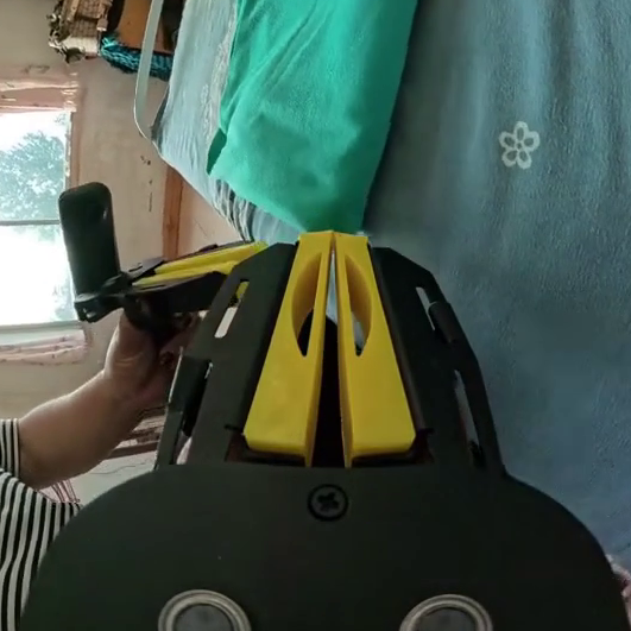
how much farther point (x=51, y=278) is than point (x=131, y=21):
163.9cm
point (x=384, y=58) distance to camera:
17.4cm
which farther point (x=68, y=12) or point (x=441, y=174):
point (x=68, y=12)
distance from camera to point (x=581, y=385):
13.1cm
